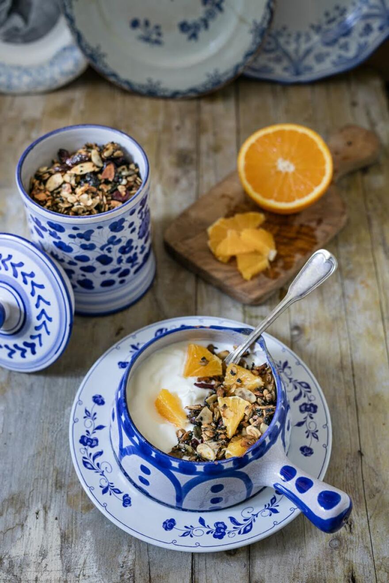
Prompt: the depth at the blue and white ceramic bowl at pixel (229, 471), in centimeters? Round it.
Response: 68 centimeters.

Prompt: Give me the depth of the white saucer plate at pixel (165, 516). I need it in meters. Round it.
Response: 0.71 meters.

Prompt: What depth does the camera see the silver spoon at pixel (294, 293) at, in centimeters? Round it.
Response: 73 centimeters.

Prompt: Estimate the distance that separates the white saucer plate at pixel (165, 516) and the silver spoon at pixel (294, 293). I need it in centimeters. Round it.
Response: 19 centimeters.

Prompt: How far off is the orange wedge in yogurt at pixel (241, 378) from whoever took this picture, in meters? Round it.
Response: 0.73 meters.

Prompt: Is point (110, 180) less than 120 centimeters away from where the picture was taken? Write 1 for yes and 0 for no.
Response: 1

